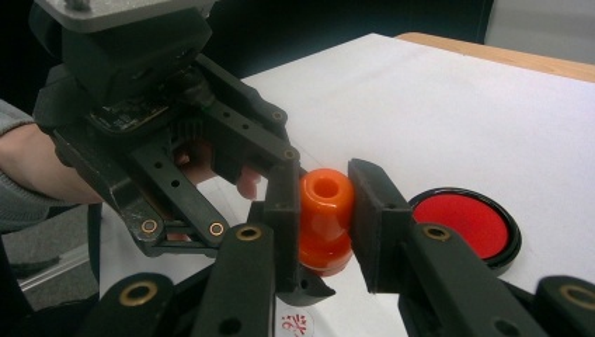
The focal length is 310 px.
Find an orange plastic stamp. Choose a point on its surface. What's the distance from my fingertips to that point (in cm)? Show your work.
Where the fingertips would meet: at (321, 185), depth ~ 11.2 cm
Orange plastic stamp: at (324, 186), depth ~ 9.3 cm
Ahead = object depth - fingertip depth = 9.3 - 11.2 = -1.9 cm
Right of the fingertips ~ 0.0 cm
Down from the fingertips ~ -0.1 cm
Total distance = sqrt(ahead**2 + right**2 + down**2) = sqrt((-1.9)**2 + 0.0**2 + (-0.1)**2) = 1.9 cm
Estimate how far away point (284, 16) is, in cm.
62.6
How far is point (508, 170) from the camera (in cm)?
24.3
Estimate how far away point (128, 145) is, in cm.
11.5
